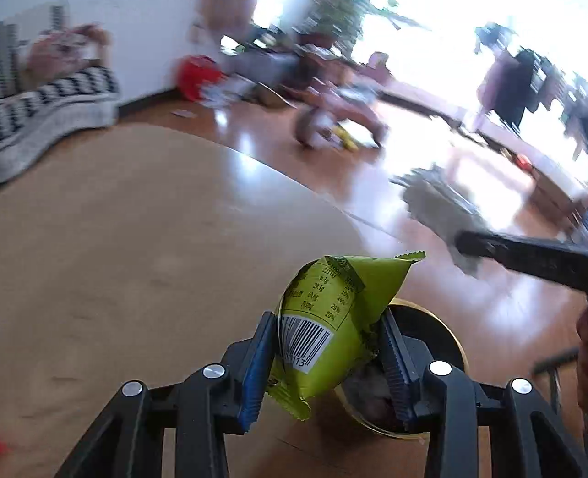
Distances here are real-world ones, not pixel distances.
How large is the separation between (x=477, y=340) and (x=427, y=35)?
2881mm

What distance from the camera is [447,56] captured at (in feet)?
6.95

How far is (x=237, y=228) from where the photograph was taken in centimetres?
27.3

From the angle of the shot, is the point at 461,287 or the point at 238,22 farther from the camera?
the point at 238,22

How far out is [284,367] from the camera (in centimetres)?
9.8

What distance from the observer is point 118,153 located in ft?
1.18

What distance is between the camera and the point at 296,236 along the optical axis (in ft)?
0.91

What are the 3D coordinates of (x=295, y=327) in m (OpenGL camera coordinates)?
(0.000, -0.034, -0.104)

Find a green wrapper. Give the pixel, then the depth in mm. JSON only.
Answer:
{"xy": [323, 330], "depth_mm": 102}

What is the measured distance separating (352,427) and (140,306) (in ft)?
1.53

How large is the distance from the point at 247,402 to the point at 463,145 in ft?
9.17

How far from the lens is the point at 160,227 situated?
260 millimetres

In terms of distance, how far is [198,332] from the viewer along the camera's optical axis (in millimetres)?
189

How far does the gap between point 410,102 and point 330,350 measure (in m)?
3.28

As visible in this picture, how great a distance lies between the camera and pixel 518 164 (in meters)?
2.23

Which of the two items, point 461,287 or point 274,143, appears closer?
point 461,287

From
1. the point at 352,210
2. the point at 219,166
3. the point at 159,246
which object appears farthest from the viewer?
the point at 352,210

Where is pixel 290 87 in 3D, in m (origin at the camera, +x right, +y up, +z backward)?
(-0.061, 1.311, -2.190)

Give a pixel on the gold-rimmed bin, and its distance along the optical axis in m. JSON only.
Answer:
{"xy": [437, 330], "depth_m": 0.443}
